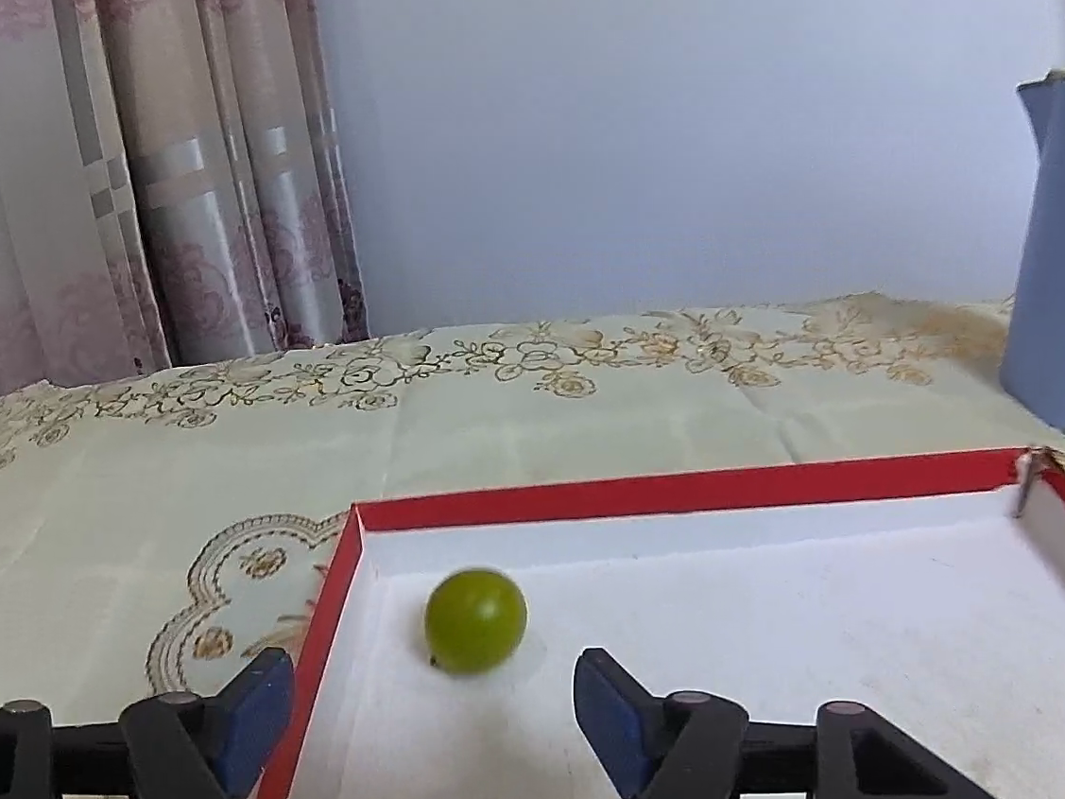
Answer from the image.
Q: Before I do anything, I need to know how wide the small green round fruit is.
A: approx. 3.4 centimetres
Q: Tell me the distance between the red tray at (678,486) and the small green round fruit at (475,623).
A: approx. 10.4 centimetres
